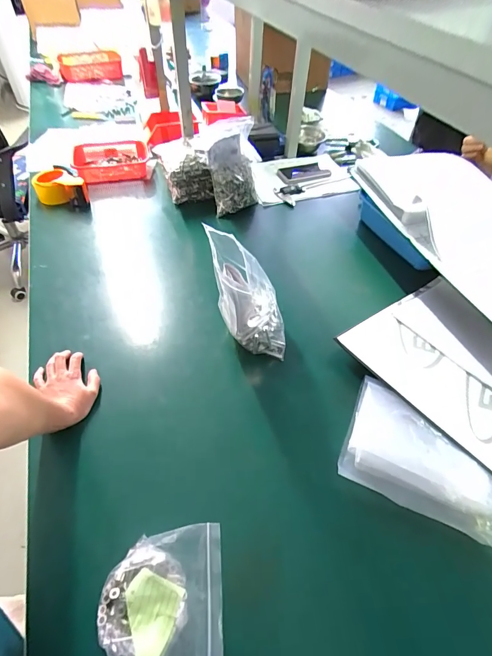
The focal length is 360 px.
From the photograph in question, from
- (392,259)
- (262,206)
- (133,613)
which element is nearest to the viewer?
(133,613)

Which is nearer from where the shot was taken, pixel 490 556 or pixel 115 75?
pixel 490 556

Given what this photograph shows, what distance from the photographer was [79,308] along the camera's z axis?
2.330ft

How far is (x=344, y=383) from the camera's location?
632 mm

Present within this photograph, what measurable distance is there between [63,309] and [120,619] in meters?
0.533

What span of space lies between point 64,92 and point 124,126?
631 mm

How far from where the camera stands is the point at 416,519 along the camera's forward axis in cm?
48.5

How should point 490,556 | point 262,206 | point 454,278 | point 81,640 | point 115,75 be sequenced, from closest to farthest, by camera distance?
point 81,640 → point 490,556 → point 454,278 → point 262,206 → point 115,75

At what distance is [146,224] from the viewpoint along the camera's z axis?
0.966 meters

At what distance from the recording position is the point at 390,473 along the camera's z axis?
0.505 m

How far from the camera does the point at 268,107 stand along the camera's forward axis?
4.366ft

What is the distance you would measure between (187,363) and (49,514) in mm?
305

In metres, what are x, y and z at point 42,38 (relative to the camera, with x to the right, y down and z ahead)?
(-1.103, -1.567, 1.938)

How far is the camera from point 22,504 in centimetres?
120.4

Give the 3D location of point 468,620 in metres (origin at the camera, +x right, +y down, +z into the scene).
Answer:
(0.265, 0.348, 0.424)

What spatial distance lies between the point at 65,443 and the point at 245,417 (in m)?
0.276

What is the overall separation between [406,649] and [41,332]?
732 millimetres

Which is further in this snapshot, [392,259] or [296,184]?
[296,184]

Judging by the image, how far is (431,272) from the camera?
81.8cm

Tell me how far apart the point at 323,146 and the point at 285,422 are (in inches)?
38.40

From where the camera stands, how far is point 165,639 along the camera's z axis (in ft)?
1.142

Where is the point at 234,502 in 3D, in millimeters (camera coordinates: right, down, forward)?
(-16, 254, 517)

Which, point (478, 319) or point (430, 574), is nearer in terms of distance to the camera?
point (430, 574)
